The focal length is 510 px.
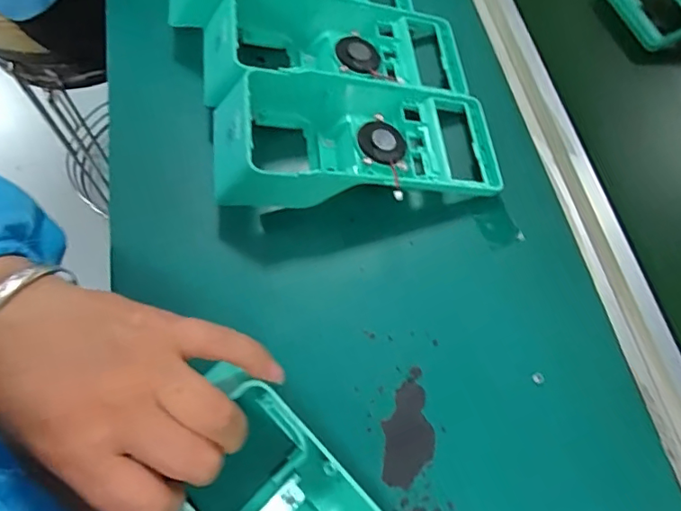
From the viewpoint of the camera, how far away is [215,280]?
1.076 ft

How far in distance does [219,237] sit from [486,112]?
0.212m

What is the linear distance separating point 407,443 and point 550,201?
0.189 m

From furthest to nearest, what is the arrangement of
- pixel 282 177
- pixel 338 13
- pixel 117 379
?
pixel 338 13, pixel 282 177, pixel 117 379

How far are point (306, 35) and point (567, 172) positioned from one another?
0.219m

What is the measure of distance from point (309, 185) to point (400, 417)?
0.146 m

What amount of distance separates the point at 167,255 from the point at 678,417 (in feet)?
1.078

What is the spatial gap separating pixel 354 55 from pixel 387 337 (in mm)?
205

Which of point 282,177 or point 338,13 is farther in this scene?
point 338,13

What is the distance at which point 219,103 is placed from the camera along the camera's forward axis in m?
0.343

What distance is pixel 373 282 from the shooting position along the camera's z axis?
0.325m

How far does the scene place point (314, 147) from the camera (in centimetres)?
35.9

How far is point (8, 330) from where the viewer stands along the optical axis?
0.732 feet

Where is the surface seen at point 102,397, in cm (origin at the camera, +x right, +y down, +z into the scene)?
(-9.6, 5.7, 20.5)

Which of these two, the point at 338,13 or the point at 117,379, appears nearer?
the point at 117,379

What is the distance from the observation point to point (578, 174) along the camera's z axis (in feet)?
1.180

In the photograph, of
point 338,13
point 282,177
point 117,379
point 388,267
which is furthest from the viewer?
point 338,13

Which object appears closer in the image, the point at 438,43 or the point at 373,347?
the point at 373,347

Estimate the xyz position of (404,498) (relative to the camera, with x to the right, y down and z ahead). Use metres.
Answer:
(0.034, 0.130, 0.272)

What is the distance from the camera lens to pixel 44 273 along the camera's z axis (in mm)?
242

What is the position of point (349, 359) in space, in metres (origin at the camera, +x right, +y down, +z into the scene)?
(0.005, 0.062, 0.301)

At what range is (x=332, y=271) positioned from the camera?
329mm

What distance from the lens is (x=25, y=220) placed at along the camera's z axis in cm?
26.4
